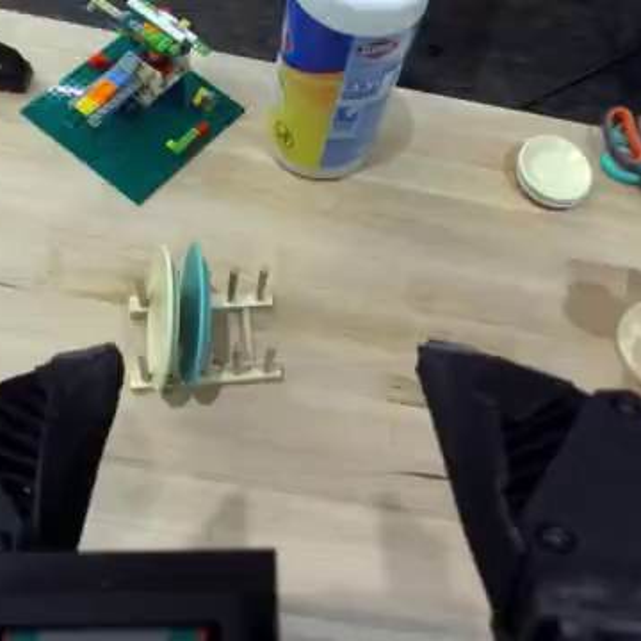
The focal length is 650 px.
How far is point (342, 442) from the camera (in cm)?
55.1
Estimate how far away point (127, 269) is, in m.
0.594
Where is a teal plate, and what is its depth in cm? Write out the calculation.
Pixel: (196, 275)
Edge pixels: (195, 243), (195, 383)
Apparent size = 383 - 243 = 140 px
Actual size ≈ 10.8 cm
Distance = focal length · actual size / apparent size = 650 · 10.8 / 140 = 50.1 cm
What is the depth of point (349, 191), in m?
0.655
